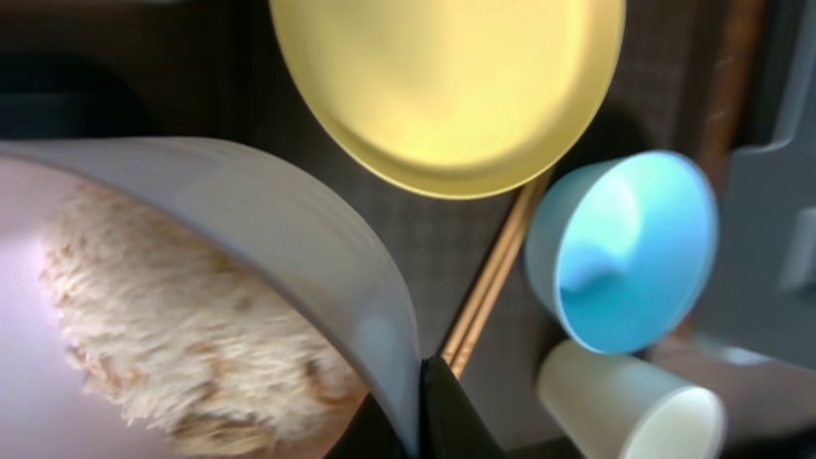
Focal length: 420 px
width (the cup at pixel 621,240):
12.0cm.
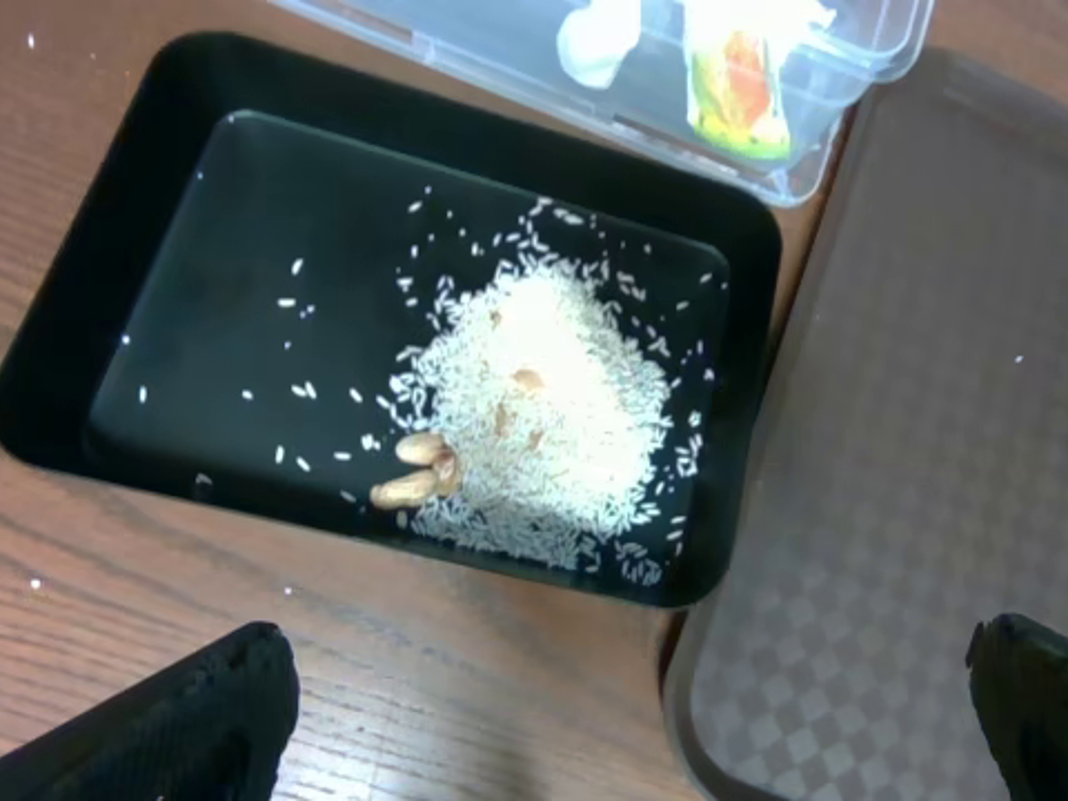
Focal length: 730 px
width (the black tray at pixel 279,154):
18.9cm.
